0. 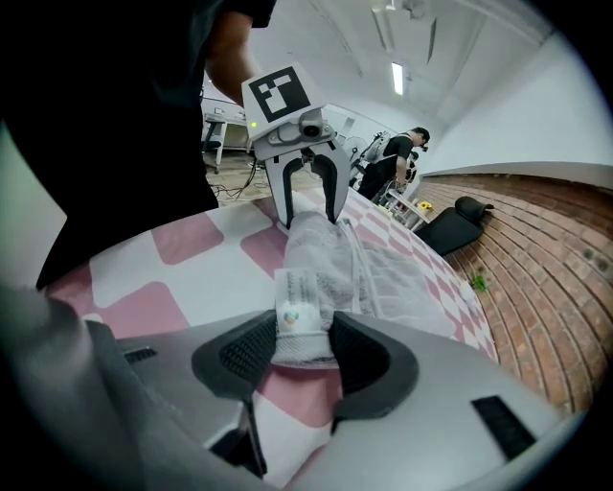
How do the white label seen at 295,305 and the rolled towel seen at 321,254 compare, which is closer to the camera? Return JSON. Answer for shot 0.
{"answer": "white label"}
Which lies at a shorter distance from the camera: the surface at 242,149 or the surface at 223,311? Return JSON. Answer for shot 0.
{"answer": "surface at 223,311"}
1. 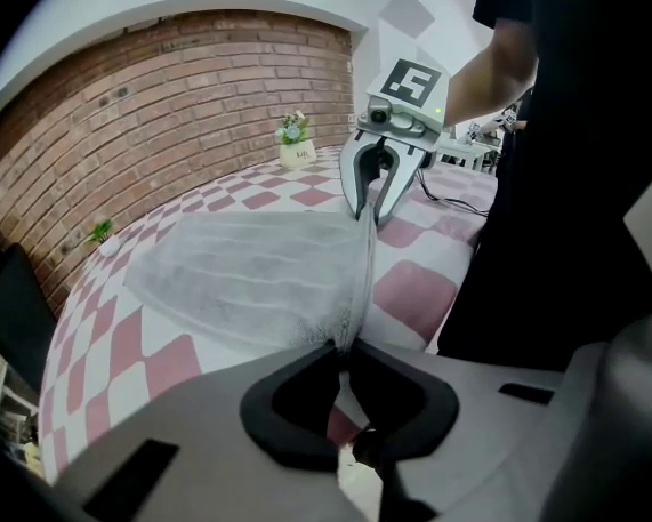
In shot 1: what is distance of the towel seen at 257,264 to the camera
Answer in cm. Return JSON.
{"answer_cm": 17.6}
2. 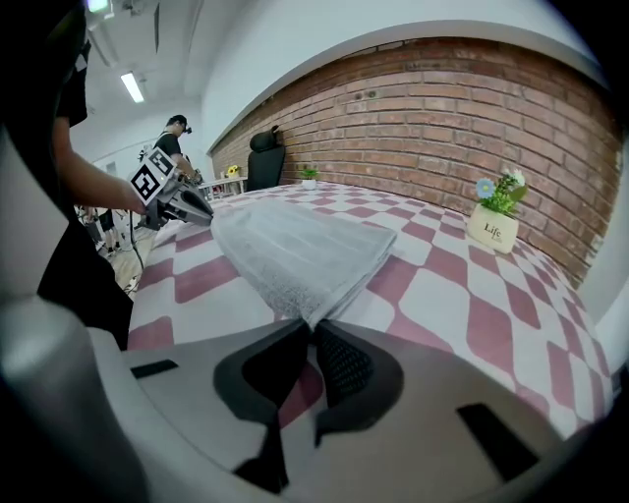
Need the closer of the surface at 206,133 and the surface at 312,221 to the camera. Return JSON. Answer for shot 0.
{"answer": "surface at 312,221"}
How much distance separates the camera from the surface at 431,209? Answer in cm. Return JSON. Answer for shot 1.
{"answer_cm": 24.6}
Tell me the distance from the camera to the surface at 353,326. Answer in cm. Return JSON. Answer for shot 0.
{"answer_cm": 8.0}
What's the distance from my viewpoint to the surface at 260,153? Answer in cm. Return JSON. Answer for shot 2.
{"answer_cm": 104.0}
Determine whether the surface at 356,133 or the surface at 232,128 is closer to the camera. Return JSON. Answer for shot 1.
{"answer": "surface at 356,133"}
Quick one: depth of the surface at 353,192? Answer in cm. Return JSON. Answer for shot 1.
{"answer_cm": 18.6}
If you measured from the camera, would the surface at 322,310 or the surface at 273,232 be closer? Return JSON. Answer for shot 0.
{"answer": "surface at 322,310"}
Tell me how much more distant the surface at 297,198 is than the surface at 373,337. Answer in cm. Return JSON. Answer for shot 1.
{"answer_cm": 20.5}
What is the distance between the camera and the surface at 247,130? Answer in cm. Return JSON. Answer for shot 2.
{"answer_cm": 132.5}
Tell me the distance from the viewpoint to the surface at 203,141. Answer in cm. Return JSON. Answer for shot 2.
{"answer_cm": 280.6}
